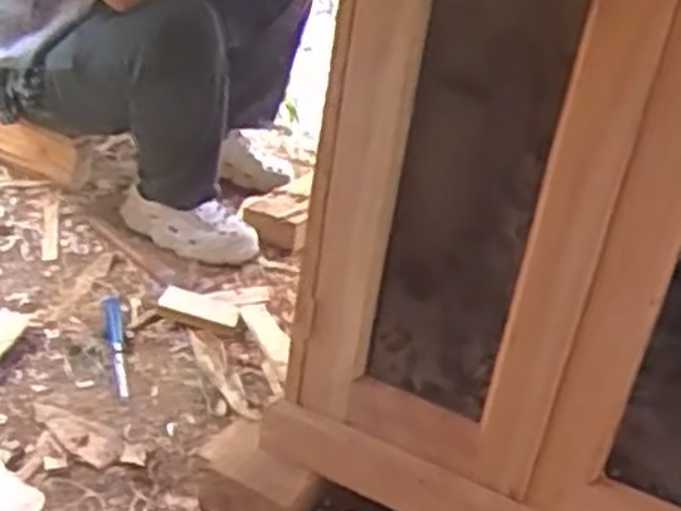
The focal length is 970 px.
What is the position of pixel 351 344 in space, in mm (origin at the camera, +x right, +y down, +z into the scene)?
(13, 100, 1086)

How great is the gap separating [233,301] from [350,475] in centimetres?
46.7

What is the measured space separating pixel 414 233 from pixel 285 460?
13.53 inches

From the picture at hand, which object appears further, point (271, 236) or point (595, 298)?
point (271, 236)

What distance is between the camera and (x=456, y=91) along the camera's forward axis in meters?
0.924

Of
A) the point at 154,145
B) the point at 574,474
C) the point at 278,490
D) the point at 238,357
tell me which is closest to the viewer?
the point at 574,474

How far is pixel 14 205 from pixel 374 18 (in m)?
1.031

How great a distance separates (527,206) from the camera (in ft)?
3.150

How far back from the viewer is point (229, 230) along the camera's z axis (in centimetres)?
166.0

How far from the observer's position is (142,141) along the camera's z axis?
1.603 m

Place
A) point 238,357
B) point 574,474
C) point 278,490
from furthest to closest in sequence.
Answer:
point 238,357, point 278,490, point 574,474

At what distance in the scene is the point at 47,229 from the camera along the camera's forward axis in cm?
164.4

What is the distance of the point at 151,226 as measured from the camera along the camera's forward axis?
5.519ft

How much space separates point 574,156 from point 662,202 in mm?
89

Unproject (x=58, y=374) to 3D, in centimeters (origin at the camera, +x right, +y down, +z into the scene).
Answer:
(-39.2, 16.5, 134.9)

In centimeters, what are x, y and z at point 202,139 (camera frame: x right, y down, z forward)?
(-22.1, -18.5, 155.2)

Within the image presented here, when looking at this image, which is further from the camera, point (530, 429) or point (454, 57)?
point (530, 429)

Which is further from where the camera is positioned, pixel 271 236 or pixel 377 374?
pixel 271 236

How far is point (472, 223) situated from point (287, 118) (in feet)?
4.394

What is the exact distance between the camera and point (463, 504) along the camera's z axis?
3.555ft

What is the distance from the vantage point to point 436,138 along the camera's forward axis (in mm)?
963

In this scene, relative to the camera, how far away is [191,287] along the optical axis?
61.14 inches

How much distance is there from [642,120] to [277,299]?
32.05 inches
